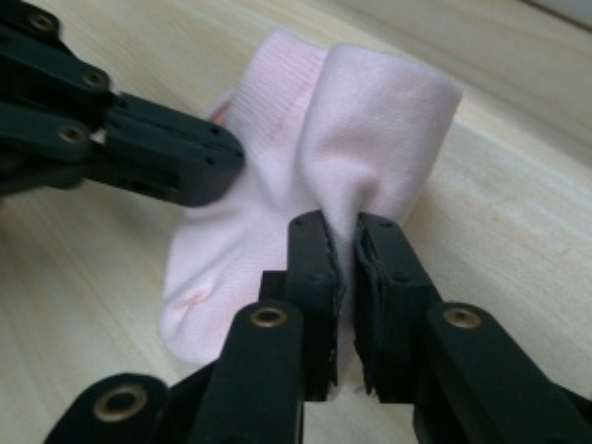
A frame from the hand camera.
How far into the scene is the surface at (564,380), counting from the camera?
112 mm
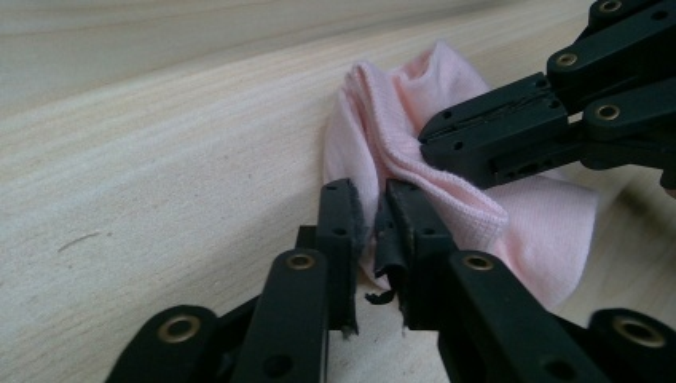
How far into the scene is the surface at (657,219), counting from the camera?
181 mm
